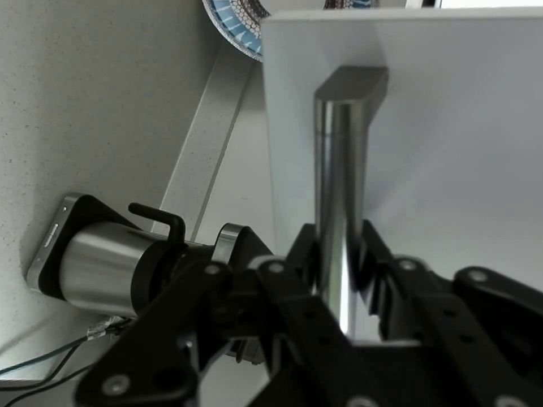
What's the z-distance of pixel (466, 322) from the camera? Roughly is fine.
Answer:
Depth: 4 inches.
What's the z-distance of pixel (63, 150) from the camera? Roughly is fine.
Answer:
Depth: 27 inches.
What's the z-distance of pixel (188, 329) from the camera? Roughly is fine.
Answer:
Depth: 4 inches.
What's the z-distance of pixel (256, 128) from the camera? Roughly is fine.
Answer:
Depth: 41 inches.
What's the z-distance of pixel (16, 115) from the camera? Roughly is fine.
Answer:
Depth: 23 inches.
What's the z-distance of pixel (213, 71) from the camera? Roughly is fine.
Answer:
Depth: 44 inches.
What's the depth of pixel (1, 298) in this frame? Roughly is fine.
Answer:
It's roughly 24 inches from the lens.
